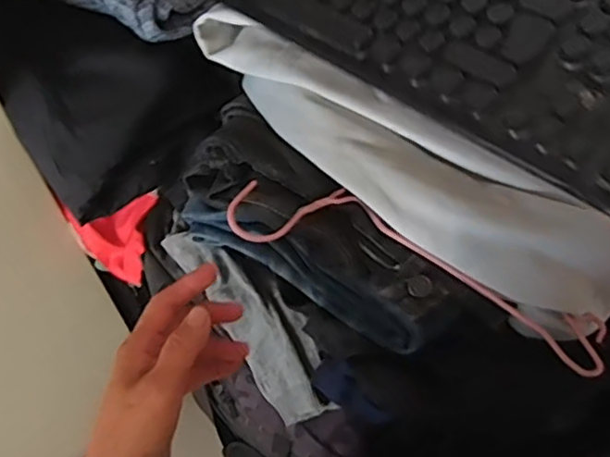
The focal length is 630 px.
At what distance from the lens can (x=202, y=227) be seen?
1.903 ft

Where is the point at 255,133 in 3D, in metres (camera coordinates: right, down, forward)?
(-0.043, -0.082, 0.544)

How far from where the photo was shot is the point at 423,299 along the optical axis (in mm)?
486

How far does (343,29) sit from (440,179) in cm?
13.5

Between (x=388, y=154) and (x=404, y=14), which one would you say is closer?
(x=404, y=14)

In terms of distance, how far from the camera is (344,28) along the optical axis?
43.1 cm

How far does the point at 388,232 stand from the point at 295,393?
216 millimetres

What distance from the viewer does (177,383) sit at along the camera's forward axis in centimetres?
38.3

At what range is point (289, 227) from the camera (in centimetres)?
50.5

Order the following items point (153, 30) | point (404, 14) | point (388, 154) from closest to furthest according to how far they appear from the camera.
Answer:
point (404, 14), point (388, 154), point (153, 30)

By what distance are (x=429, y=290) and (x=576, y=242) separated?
110 millimetres

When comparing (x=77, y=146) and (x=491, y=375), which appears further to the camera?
(x=77, y=146)

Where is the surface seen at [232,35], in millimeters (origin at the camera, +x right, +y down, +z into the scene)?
(-67, -179, 583)

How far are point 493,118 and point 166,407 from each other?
0.264 metres

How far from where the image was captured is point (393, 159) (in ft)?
1.596

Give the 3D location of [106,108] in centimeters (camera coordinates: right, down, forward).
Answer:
(-18.8, -11.4, 59.1)

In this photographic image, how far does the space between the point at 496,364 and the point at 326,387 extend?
0.159 m

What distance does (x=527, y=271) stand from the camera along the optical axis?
47.8 cm

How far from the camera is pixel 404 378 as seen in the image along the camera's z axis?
53.5cm

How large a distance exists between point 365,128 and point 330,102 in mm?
39

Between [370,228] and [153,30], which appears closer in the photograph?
[370,228]

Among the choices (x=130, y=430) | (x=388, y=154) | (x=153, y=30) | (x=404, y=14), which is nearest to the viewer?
(x=130, y=430)

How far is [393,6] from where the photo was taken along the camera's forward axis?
434 millimetres
